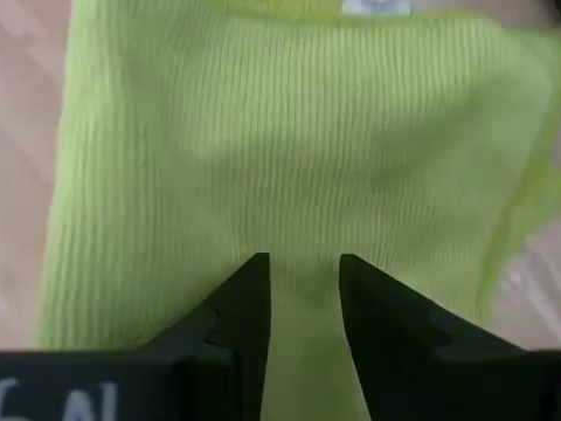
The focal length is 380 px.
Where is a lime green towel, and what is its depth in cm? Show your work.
Location: (300, 139)
Opposite edges: (56, 186), (528, 234)
Apparent span = √((528 − 56)² + (234 − 186)²) = 474 px
Actual span ≈ 15.6 cm
Distance = focal length × actual span / apparent span = 380 × 15.6 / 474 = 12.5 cm
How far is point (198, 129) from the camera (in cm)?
12.4
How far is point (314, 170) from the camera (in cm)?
12.7
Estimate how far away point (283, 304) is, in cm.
13.1
